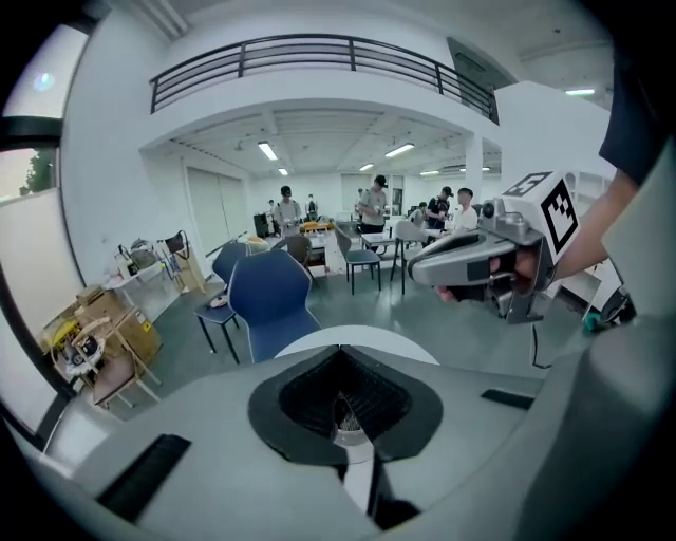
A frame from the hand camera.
Work out how far pixel (359, 330) is from the camera's viewpoint.
[A] 0.56 metres
[B] 1.07 metres
A
Work out how far pixel (219, 188) is from the camera's viewpoint.
[A] 2.61 metres
[B] 1.53 metres
[C] 4.46 metres
C
Work out how far pixel (263, 357) is from the camera's viewpoint.
[A] 0.71 metres
[B] 0.33 metres
A
Work out how far pixel (421, 148) is from the camera's viewpoint.
[A] 4.10 metres
[B] 8.89 metres
[C] 6.04 metres
[D] 2.79 metres
A
Work out how far pixel (268, 185) is from the camera's viewpoint.
[A] 6.79 metres
[B] 9.64 metres
[C] 13.69 metres
[D] 19.44 metres
A
Work out how far pixel (228, 181) is from the camera's viewpoint.
[A] 9.85 metres
[B] 5.15 metres
[C] 2.69 metres
B
Please verify whether the lens is less than 1 metre from pixel (387, 278).
[A] No
[B] Yes
A
What's the distance between pixel (263, 357) and pixel (387, 278)?
[A] 1.19 metres
[B] 2.13 metres
B
